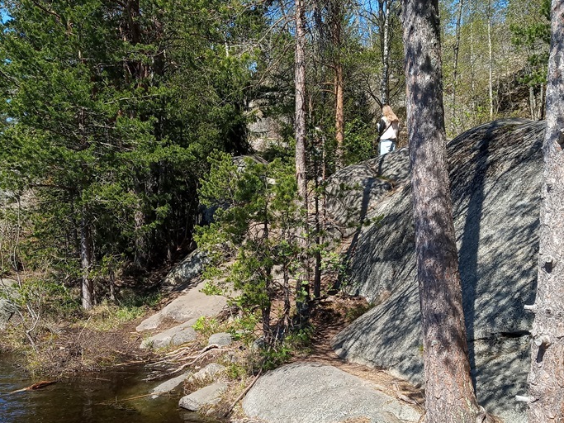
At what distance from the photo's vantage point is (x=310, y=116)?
1198 centimetres

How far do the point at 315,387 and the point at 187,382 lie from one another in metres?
3.49

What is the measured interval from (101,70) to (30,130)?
2.98 metres

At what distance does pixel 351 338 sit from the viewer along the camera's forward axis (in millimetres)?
7863

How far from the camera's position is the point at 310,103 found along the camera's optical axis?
36.9ft

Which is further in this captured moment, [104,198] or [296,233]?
[104,198]

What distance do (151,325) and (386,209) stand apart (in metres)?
7.31

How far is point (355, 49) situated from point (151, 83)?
8100 mm

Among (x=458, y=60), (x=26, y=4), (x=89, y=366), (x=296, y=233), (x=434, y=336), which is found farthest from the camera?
(x=458, y=60)

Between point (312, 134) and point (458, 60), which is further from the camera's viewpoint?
point (458, 60)

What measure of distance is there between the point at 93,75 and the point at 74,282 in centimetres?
668

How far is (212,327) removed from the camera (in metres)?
10.5

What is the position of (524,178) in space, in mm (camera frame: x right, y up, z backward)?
(3919, 519, -7474)

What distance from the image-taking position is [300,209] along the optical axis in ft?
26.8

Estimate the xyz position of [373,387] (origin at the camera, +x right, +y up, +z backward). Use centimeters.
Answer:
(122, -234, -603)

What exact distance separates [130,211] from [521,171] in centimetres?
1143

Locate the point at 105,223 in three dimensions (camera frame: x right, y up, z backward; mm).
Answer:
(-5579, -390, -14271)

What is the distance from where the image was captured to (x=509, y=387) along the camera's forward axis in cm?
504

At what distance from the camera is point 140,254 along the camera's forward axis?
55.5ft

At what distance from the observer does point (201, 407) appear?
7.77 metres

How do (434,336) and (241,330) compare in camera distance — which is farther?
(241,330)

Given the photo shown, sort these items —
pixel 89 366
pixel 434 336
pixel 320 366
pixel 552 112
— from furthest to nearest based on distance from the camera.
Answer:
pixel 89 366 → pixel 320 366 → pixel 434 336 → pixel 552 112

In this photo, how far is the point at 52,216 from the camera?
1329 centimetres
